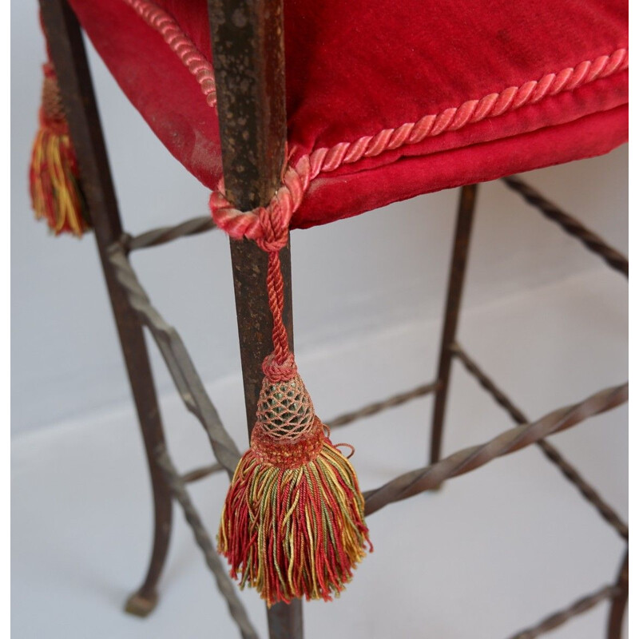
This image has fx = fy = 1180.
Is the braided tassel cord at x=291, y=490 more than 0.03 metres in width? Yes
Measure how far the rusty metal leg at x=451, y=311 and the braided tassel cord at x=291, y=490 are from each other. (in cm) Roughly 46.7 centimetres in a straight line.
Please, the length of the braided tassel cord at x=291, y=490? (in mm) Best guess, 159 millimetres.
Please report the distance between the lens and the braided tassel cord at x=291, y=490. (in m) Somewhere near 0.534 metres.
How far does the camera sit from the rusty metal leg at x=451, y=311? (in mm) The camera is 978 millimetres from the rusty metal leg at x=451, y=311.
